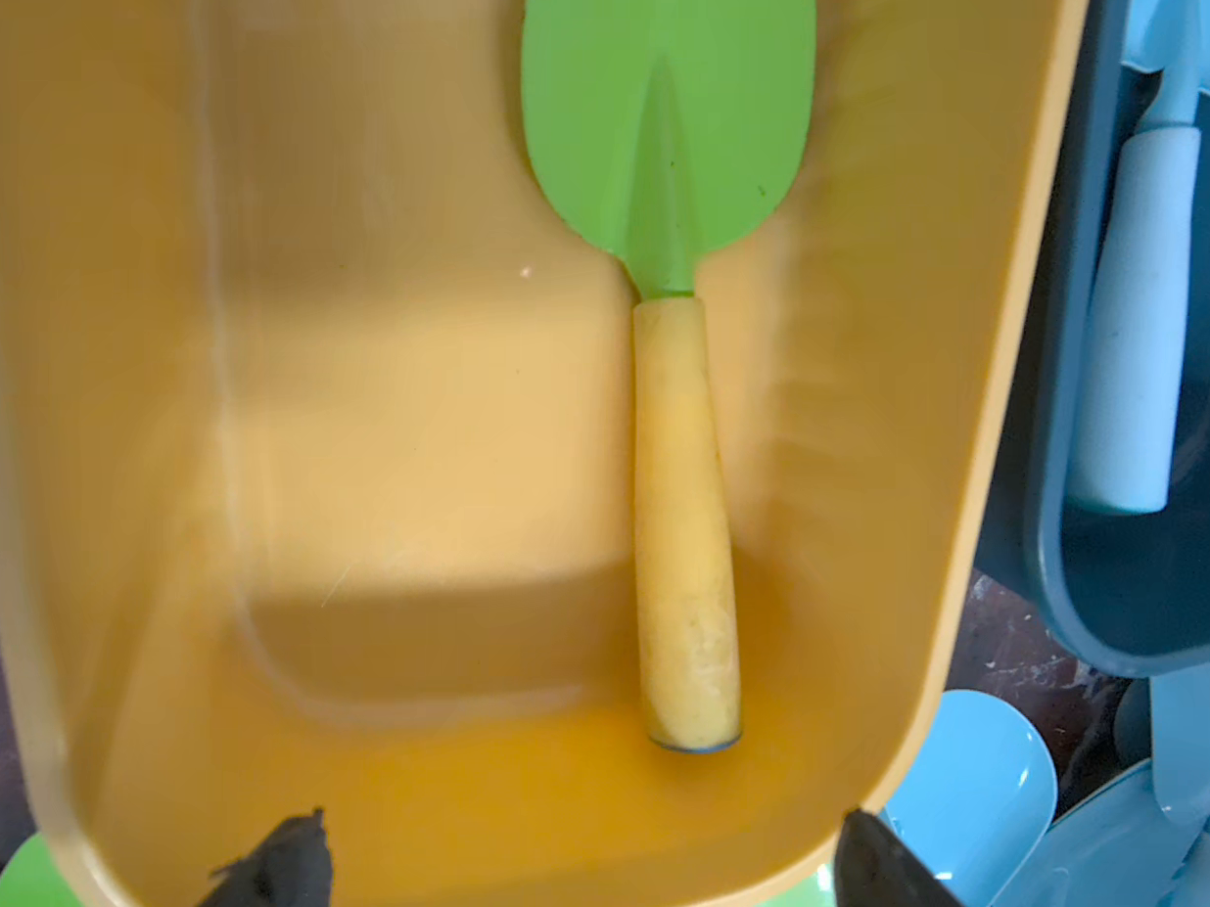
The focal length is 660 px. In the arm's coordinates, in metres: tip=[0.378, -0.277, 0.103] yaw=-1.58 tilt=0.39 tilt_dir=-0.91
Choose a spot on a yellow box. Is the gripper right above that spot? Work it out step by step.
Yellow box: pixel (437, 625)
Going straight down, the gripper lands at: (480, 606)
Gap right in the picture: about -0.012 m
Gap up in the picture: about -0.003 m
Picture right, in the arm's axes = (cos(yaw), sin(yaw)) = (cos(-1.58), sin(-1.58)) = (-0.009, -1.000)
Picture up, in the arm's axes = (-sin(yaw), cos(yaw)) = (1.000, -0.009)
Move = gap right * picture right + gap up * picture up = -0.012 * (-0.009, -1.000) + (-0.003) * (1.000, -0.009) = (-0.003, 0.012) m
Goal = tip + move = (0.378, -0.277) + (-0.003, 0.012) = (0.375, -0.265) m
Distance to move = sqrt((-0.003)^2 + 0.012^2) = 0.012 m
Lined up (within 0.02 m)? 0.012 < 0.02, so yes
